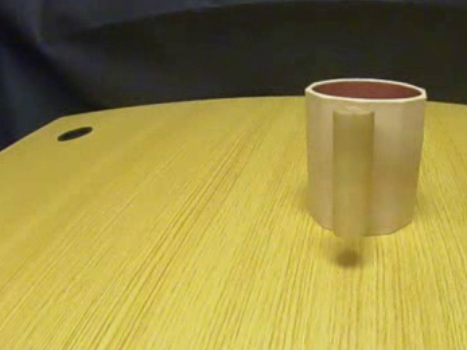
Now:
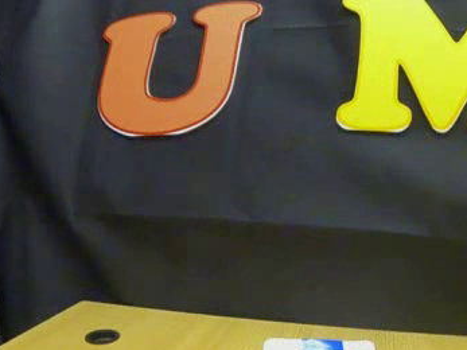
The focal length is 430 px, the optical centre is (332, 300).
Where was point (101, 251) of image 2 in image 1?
[74, 73]
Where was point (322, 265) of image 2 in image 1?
[298, 44]
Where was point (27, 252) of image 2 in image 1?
[2, 87]
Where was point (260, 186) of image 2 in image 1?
out of view
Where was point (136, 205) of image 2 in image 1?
[104, 22]
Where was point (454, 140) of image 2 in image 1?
out of view
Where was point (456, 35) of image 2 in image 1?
out of view
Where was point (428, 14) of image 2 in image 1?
out of view
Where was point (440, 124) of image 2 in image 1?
out of view
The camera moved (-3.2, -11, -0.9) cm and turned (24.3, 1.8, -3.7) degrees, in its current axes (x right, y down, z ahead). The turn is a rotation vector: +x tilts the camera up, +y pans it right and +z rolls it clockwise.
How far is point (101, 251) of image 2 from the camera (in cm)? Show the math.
Same point in image 1: (74, 73)
Lens distortion: too large to triangulate
Estimated depth: about 66.7 cm
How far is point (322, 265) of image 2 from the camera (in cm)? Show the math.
Same point in image 1: (298, 44)
Lens distortion: too large to triangulate
Estimated depth: about 64.0 cm
